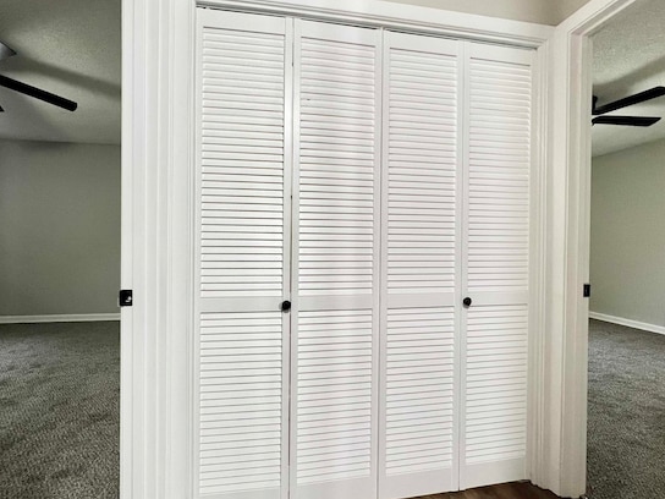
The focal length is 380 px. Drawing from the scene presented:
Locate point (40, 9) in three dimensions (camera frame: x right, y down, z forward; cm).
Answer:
(-167, -138, 210)

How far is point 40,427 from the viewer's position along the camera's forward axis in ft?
7.18

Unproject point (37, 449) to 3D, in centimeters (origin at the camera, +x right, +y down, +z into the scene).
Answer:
(-155, 105, 196)

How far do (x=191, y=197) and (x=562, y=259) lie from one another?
1.59 m

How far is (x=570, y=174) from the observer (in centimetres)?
167

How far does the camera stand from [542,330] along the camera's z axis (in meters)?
1.77

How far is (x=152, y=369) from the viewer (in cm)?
133

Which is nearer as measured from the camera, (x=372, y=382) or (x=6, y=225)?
(x=372, y=382)

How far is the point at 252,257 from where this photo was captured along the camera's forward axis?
58.4 inches

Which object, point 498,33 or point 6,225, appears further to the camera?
point 6,225

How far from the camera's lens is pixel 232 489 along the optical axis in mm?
1484

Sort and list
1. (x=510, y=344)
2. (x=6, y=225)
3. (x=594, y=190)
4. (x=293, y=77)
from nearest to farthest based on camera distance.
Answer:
(x=293, y=77), (x=510, y=344), (x=6, y=225), (x=594, y=190)

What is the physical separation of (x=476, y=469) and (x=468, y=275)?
0.86 meters

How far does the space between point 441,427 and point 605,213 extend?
5.28 meters

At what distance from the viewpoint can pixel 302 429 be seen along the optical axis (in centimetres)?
154

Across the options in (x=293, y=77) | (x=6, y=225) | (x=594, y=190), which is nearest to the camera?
(x=293, y=77)

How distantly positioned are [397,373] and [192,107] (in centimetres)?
136

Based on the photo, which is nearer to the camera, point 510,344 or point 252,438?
point 252,438

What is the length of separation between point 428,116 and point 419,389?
3.88ft

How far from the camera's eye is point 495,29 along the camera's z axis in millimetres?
1650

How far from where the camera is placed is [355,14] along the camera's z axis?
4.96 feet

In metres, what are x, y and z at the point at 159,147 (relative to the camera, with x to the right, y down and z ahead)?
(-0.61, -0.36, 1.32)

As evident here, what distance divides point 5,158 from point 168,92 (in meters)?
5.02
